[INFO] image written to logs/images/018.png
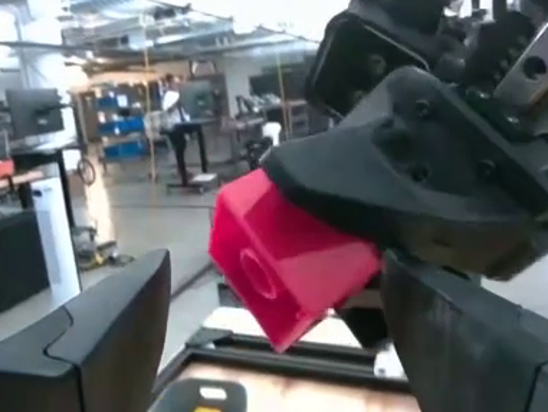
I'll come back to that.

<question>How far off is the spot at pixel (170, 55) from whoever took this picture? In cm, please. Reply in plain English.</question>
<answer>From the lens, the spot at pixel (170, 55) is about 522.0 cm away.</answer>
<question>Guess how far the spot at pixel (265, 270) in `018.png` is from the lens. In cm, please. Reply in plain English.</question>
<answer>The range from the camera to the spot at pixel (265, 270) in `018.png` is 11.1 cm.</answer>
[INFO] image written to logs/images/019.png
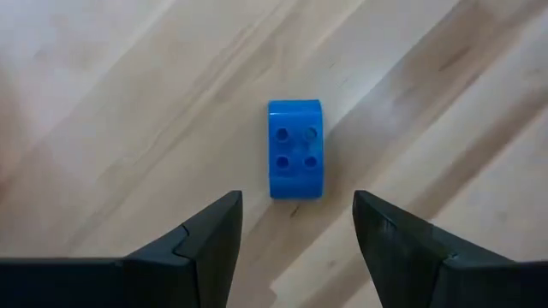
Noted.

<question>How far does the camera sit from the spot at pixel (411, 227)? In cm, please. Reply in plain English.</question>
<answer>The estimated depth of the spot at pixel (411, 227) from the camera is 7.4 cm.</answer>
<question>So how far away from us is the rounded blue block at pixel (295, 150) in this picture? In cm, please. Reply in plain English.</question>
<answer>From the look of it, the rounded blue block at pixel (295, 150) is 16.3 cm from the camera.</answer>
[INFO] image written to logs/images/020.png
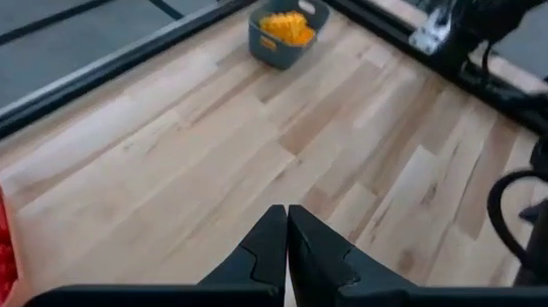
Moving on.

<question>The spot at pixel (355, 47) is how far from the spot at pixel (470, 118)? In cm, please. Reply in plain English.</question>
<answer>The straight-line distance between the spot at pixel (470, 118) and the spot at pixel (355, 47) is 25.3 cm.</answer>
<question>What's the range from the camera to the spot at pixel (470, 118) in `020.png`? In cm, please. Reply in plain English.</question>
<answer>The spot at pixel (470, 118) in `020.png` has a depth from the camera of 61.9 cm.</answer>
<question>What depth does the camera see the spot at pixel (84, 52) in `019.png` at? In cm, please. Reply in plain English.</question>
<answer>The depth at the spot at pixel (84, 52) in `019.png` is 18.6 cm.</answer>
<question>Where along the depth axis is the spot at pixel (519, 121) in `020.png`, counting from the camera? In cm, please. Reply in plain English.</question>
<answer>Along the camera's viewing axis, the spot at pixel (519, 121) in `020.png` is 64.2 cm out.</answer>
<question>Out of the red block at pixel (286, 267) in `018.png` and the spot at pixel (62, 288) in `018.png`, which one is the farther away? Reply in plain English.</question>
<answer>Between the red block at pixel (286, 267) in `018.png` and the spot at pixel (62, 288) in `018.png`, the greater distance from the camera belongs to the spot at pixel (62, 288) in `018.png`.</answer>
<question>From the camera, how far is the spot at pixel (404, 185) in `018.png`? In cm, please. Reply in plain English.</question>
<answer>The camera sees the spot at pixel (404, 185) in `018.png` at a depth of 11.9 cm.</answer>
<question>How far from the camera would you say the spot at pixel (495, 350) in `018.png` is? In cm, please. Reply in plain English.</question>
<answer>The spot at pixel (495, 350) in `018.png` lies at roughly 7.0 cm from the camera.</answer>
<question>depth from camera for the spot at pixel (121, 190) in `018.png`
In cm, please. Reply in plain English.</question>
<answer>The spot at pixel (121, 190) in `018.png` is at a depth of 538.1 cm.</answer>
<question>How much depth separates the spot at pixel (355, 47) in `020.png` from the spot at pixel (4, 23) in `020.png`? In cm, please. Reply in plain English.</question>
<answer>The range offset of the spot at pixel (4, 23) in `020.png` beyond the spot at pixel (355, 47) in `020.png` is 98.9 cm.</answer>
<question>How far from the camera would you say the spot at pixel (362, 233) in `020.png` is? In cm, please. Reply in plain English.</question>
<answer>From where the picture was taken, the spot at pixel (362, 233) in `020.png` is about 42.6 cm away.</answer>
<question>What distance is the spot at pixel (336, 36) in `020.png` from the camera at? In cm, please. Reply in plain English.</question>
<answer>The depth at the spot at pixel (336, 36) in `020.png` is 66.7 cm.</answer>
